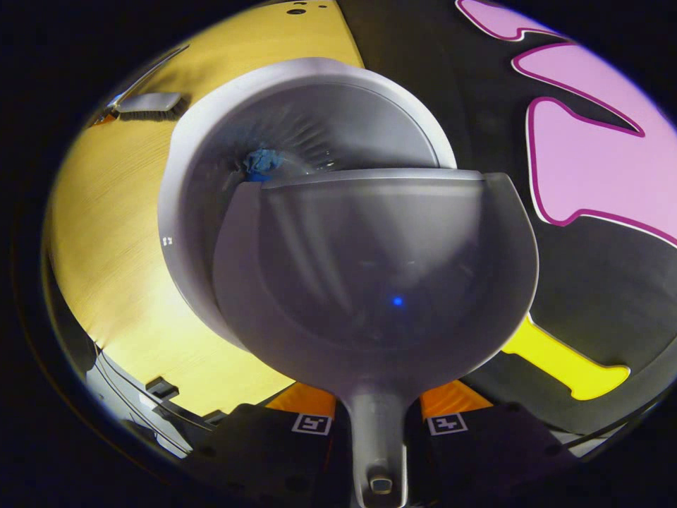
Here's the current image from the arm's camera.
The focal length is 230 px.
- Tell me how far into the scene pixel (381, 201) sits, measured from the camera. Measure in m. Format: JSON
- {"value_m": 0.144}
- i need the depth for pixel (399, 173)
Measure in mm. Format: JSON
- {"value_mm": 137}
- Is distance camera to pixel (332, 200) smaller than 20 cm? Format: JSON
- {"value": true}
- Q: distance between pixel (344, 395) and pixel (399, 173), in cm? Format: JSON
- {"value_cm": 15.0}
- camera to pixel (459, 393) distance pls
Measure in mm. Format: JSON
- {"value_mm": 73}
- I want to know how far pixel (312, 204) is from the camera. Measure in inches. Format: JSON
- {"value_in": 5.9}
